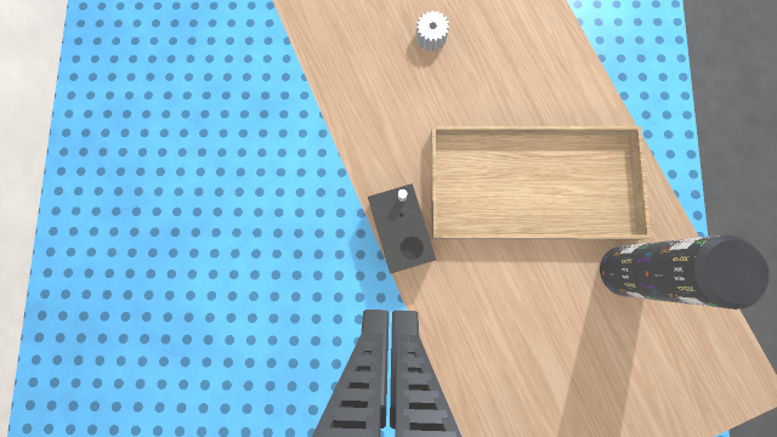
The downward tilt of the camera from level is 82 degrees.
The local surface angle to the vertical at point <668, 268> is 0 degrees.
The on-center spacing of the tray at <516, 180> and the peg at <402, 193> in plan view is 14.5 centimetres.
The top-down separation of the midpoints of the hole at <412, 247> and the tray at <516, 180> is 15.2 centimetres.
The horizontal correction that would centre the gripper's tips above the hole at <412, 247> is 4.4 centimetres.
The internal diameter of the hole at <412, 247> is 2.4 centimetres.
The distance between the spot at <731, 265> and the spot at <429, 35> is 34.2 centimetres.
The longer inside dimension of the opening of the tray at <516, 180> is 21.4 centimetres.
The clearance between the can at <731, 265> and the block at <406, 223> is 17.5 centimetres.
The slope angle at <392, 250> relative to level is 0 degrees.
